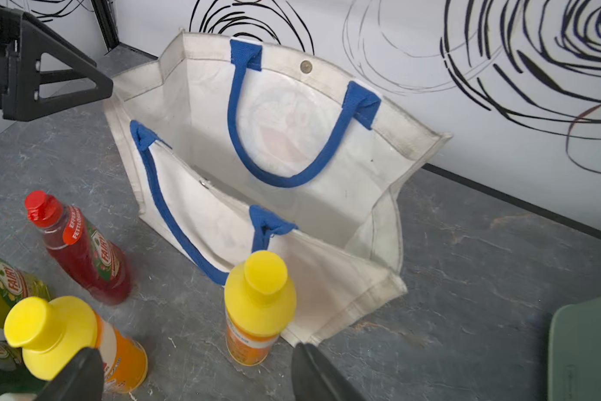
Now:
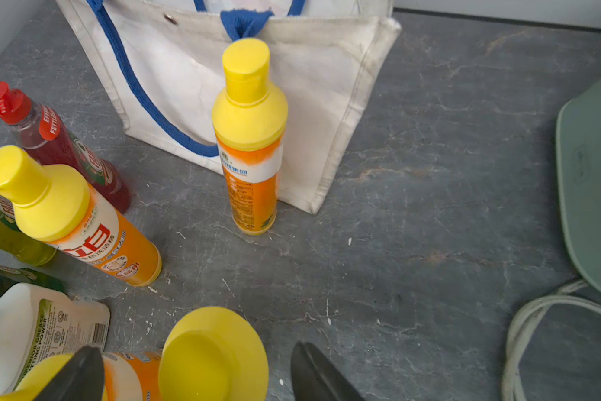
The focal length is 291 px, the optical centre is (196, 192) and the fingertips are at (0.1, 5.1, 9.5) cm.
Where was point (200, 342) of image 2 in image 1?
out of view
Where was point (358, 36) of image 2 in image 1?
[369, 270]
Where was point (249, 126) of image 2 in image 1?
[258, 320]
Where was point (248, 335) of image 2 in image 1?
out of view
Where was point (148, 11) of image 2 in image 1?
[186, 166]
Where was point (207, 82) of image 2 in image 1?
[225, 217]
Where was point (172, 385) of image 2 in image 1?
out of view
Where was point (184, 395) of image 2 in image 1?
out of view
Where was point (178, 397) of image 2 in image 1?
out of view
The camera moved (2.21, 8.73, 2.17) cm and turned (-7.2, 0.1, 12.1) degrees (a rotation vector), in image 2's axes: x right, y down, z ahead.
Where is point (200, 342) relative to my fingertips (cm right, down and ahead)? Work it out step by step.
In image 1: out of view, so can't triangulate
Depth by eye ≈ 11.8 cm
Right of the camera ≈ 0.2 cm
Down from the camera ≈ 5.7 cm
From the fingertips = (right, down, depth) - fingertips = (0.2, 5.7, 11.8) - (0.1, 5.1, 9.5) = (0.1, 0.6, 2.3) cm
Is that point where the fingertips would close? no
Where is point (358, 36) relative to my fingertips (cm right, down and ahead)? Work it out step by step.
In image 1: (369, 270)
Lens distortion: small, but non-square pixels can throw off triangulation
Depth by eye ≈ 17.5 cm
Right of the camera ≈ 9.8 cm
Down from the camera ≈ -8.8 cm
From the fingertips = (right, down, depth) - fingertips = (9.8, -8.8, 17.5) - (0.1, 5.1, 9.5) = (9.7, -13.9, 8.0) cm
Is that point where the fingertips would close? no
